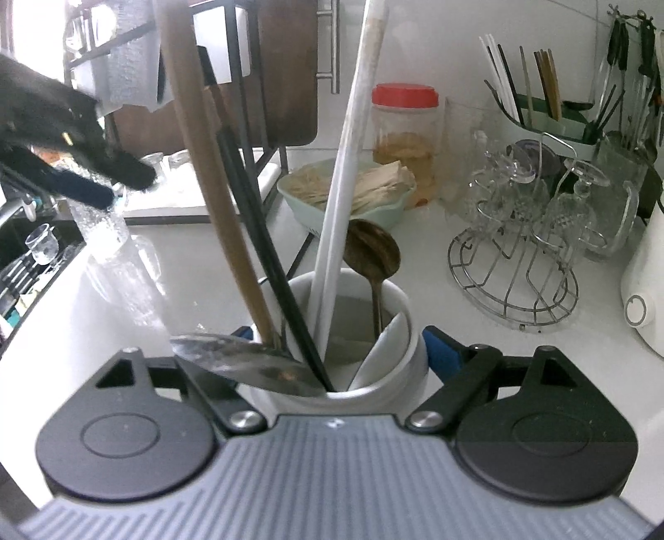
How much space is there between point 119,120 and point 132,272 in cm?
28.2

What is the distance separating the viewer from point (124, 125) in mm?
403

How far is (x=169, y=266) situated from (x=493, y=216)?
38.6 cm

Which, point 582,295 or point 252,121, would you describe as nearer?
point 582,295

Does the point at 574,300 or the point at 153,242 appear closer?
the point at 574,300

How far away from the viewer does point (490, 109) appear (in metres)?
0.391

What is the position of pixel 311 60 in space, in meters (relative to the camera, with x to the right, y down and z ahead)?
(-0.034, -0.270, 0.360)

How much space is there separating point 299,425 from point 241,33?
0.395 metres

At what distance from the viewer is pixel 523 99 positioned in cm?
36.3

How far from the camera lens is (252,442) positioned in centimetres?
4.8

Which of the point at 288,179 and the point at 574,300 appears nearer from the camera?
the point at 574,300

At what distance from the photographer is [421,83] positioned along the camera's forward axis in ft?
1.312

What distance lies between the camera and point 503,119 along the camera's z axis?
33.3cm

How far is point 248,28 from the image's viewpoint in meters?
0.295

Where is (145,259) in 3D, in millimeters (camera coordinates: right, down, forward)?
(-260, 4, 363)

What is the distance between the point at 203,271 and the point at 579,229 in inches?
17.28

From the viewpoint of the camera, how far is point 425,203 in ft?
1.436

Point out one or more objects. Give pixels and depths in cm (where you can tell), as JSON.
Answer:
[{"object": "white spoon", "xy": [388, 344], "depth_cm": 10.4}, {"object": "black handle", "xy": [265, 249]}, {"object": "red-lidded jar", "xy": [404, 137], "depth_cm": 38.0}, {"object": "wire rack", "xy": [515, 270]}, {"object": "wooden handle", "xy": [207, 175]}, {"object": "dark metal spoon", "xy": [371, 249]}]
